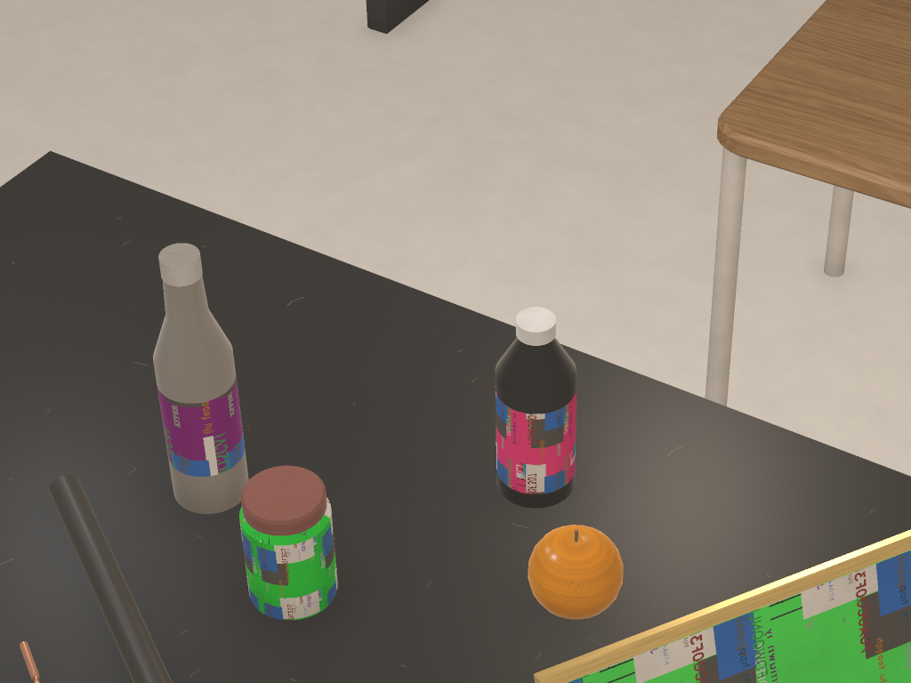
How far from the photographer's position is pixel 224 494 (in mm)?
1573

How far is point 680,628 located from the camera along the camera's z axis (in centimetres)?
118.3

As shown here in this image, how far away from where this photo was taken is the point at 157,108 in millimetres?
3197

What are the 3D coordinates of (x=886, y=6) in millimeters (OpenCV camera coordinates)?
(531, -413, 2486)

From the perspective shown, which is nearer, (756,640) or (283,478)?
(756,640)

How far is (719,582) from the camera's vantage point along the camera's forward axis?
4.961 ft

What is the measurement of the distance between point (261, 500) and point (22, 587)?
0.218 meters

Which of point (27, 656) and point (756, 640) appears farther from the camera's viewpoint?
point (27, 656)

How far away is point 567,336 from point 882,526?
1201mm

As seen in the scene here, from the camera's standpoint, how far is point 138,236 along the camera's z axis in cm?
186.9

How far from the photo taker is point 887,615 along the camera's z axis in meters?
1.245

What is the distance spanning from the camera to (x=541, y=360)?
4.922ft

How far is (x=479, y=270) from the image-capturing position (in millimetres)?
2849

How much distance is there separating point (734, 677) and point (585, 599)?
0.250 metres

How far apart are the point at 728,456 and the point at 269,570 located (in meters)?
0.396

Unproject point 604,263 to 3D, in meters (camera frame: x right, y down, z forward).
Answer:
(0.211, -0.110, 2.855)

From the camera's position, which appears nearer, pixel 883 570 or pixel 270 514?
pixel 883 570
